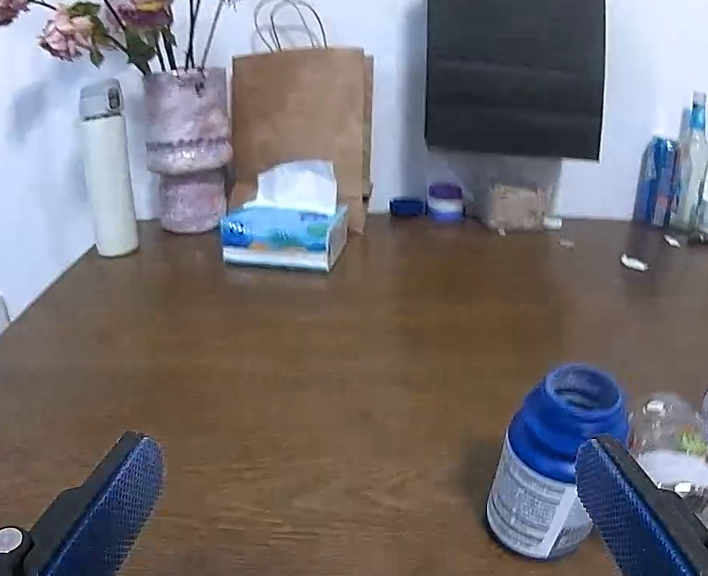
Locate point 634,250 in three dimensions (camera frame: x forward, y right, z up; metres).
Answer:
(0.670, 0.434, 0.060)

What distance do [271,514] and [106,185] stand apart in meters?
0.51

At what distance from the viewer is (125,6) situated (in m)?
0.48

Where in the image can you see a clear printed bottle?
[680,453]

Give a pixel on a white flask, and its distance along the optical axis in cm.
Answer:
(110,169), 58.0 cm

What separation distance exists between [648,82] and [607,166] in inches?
7.23

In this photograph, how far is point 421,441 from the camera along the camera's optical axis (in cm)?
32.2

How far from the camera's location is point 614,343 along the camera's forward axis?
0.43 m

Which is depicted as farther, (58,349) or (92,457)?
(58,349)

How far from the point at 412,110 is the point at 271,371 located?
0.52 m

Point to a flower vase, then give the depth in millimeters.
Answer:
[187,145], 638 millimeters

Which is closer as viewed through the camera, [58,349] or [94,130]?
[58,349]

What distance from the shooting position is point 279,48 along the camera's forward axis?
2.269 feet

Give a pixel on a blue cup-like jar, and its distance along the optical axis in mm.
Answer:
[559,463], 201 mm

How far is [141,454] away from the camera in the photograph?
0.311 ft

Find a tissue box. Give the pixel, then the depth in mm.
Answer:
[286,236], 560 mm

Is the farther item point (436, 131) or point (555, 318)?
point (436, 131)

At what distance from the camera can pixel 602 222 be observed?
2.599 ft

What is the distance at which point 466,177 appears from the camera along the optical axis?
2.606 ft

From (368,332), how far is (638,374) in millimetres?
255

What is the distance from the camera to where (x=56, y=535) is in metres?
0.06

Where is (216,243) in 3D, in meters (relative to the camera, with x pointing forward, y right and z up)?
(0.667, -0.193, 0.062)
